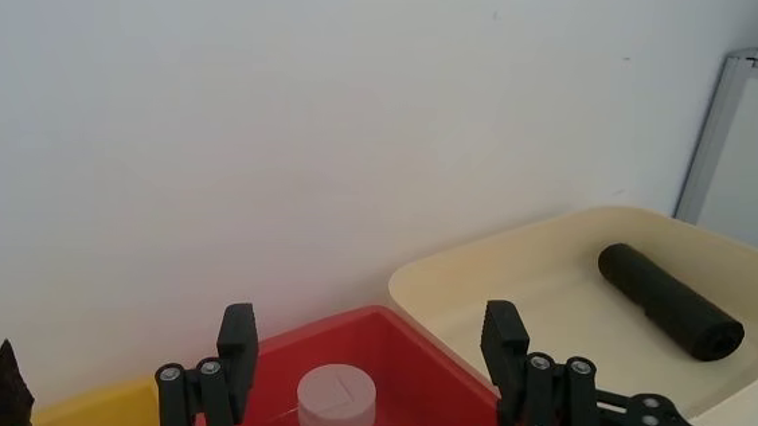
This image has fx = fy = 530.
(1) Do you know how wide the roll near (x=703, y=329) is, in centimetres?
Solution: It's about 5 cm across.
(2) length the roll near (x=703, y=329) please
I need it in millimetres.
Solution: It's 176 mm long.
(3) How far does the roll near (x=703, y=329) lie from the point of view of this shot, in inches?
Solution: About 20 in from the camera.
